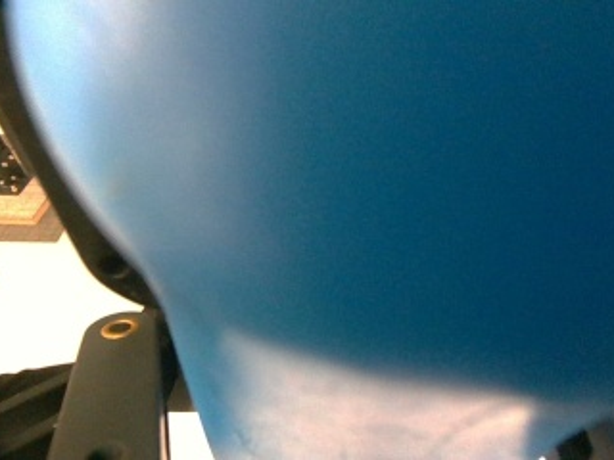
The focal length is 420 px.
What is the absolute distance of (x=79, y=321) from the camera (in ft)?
3.621

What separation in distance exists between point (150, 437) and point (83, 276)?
1338 millimetres

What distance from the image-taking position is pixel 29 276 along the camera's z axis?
121.8cm

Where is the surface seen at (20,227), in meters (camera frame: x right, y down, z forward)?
(-0.968, -0.010, 1.365)

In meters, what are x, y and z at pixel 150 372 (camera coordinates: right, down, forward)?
(-0.026, 0.024, 0.068)

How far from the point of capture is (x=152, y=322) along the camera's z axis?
0.079m

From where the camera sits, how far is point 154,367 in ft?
0.228

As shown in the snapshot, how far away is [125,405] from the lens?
6.2 centimetres

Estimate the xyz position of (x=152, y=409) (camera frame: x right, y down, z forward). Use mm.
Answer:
(-23, 27, 61)

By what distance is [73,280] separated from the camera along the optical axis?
120.8cm

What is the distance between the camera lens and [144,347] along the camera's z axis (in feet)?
0.240

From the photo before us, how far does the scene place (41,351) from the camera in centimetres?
103.4

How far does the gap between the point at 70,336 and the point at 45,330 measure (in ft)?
0.257

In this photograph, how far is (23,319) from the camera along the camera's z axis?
3.630 feet
